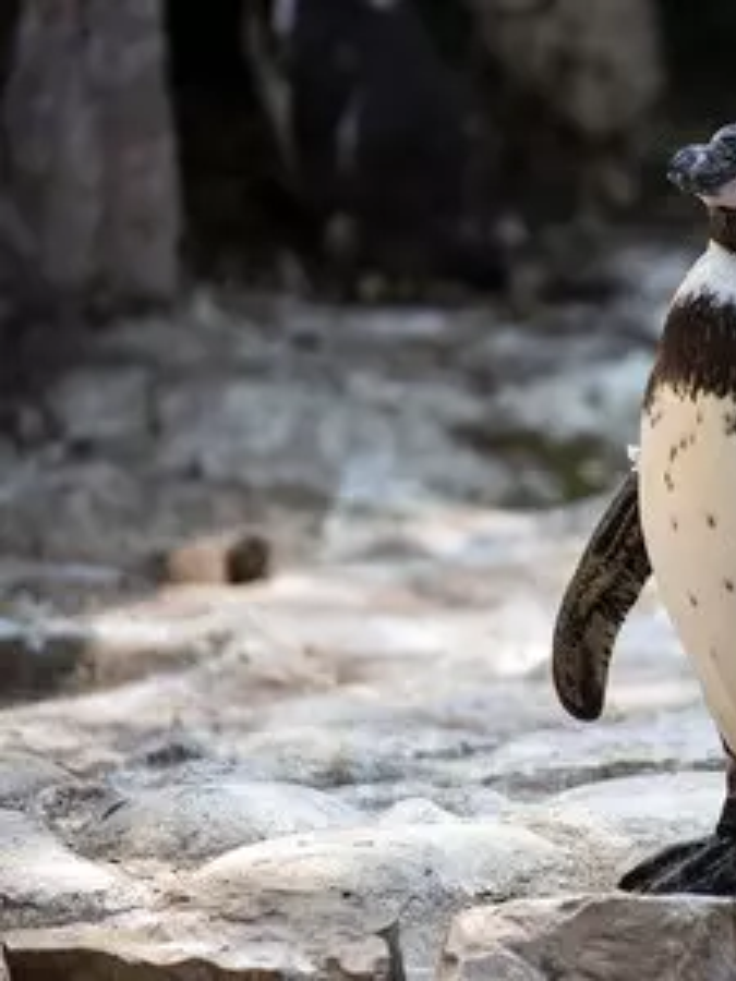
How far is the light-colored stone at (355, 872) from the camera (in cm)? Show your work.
Opposite edges: (190, 881), (570, 864)
Real size ≈ 35.4 cm
Size in pixels = √((570 − 190)² + (881 − 864)²) = 380 px
Focal length ≈ 5540 px
Distance = focal length × real size ÷ size in pixels = 5540 × 35.4 ÷ 380 = 516.1 cm
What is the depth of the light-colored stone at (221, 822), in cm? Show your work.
Opposite edges: (76, 843), (366, 815)
Real size ≈ 29.0 cm
Size in pixels = √((366 − 76)² + (843 − 815)²) = 291 px
Distance = focal length × real size ÷ size in pixels = 5540 × 29.0 ÷ 291 = 552.1 cm
